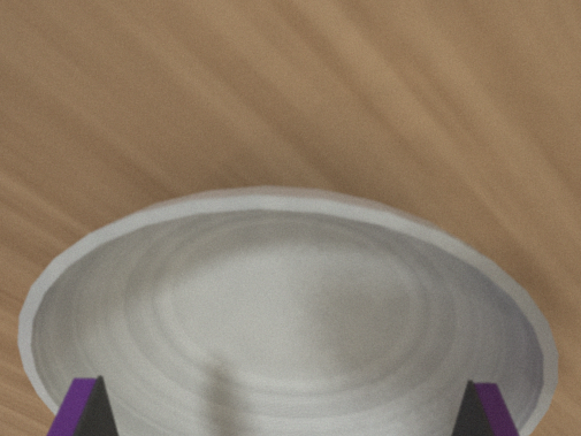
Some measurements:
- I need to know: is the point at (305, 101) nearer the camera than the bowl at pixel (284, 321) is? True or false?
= True.
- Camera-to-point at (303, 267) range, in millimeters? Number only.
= 136
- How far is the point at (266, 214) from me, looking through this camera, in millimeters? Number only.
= 120
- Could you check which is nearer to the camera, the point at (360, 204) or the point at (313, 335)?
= point at (360, 204)
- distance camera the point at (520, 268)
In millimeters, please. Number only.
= 136
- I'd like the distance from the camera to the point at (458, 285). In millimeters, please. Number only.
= 122
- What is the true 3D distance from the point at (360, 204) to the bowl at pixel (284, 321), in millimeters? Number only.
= 74
